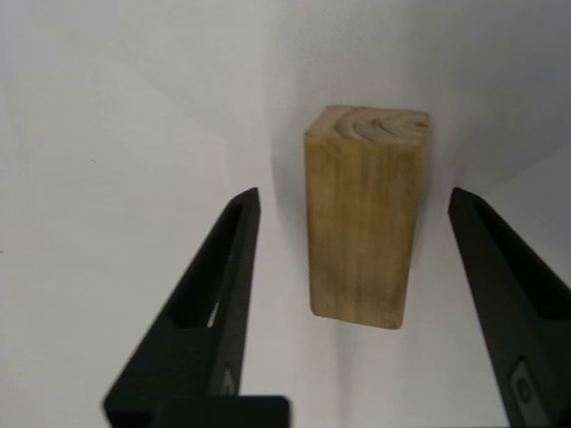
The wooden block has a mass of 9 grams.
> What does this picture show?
A plain rectangular wooden block sits on a white surface between the two dark fingers of a gripper.
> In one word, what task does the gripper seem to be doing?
Grasping
> Nearer to camera: the point located at (365, 217), or the surface at (428, 411)?
The point located at (365, 217)
> Which lies at a shorter distance from the camera: the surface at (525, 150) or the surface at (94, 24)?
The surface at (525, 150)
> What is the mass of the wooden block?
9 grams
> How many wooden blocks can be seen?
There is one wooden block.
